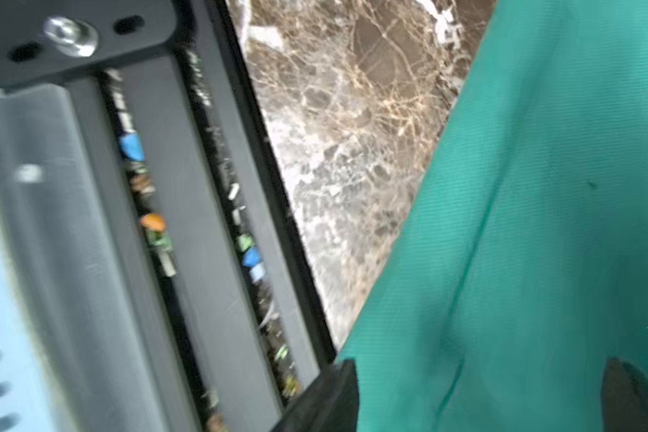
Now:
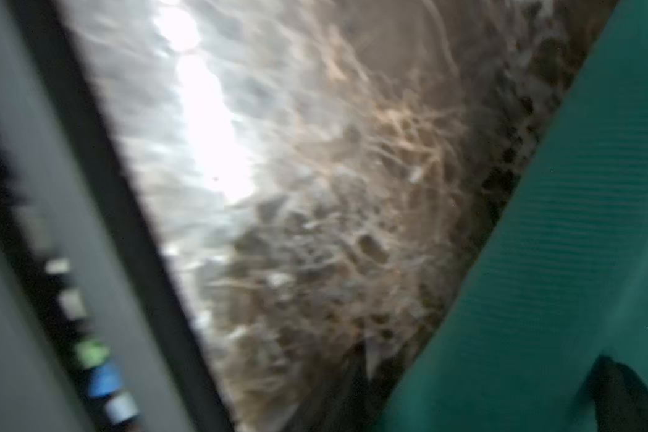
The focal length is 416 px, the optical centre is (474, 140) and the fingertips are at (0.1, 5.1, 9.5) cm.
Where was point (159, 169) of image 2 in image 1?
[281, 135]
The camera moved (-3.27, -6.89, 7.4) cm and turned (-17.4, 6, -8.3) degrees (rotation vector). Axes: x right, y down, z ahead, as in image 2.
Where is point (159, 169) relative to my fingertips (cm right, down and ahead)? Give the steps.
In image 1: (281, 135)
Lens distortion: small
With the camera's turn undone = (281, 135) rotated by (17.4, -6, 8.3) degrees = (223, -36)
Shift in y = -36 − 169 = -205 px
Pixels from centre = -36 − 140 = -176 px
Depth = (focal length × move down − pixels from centre × move ahead) / shift = (416 × (-6.89) − (-176) × 7.4) / (-205) = (-2866.24 − (-1302.4)) / (-205) = -1563.84 / (-205) = 7.6 cm
Right of the camera = (x − centre x) × depth / focal length = (159 − 474) × 7.6 / 416 = -5.8 cm
Down from the camera = (y − centre y) × depth / focal length = (169 − 140) × 7.6 / 416 = 0.5 cm
Offset = (right, down, depth) − fingertips = (-5.8, 0.5, 7.6) − (0.1, 5.1, 9.5) = (-5.9, -4.6, -1.9) cm
Between the fingers? no
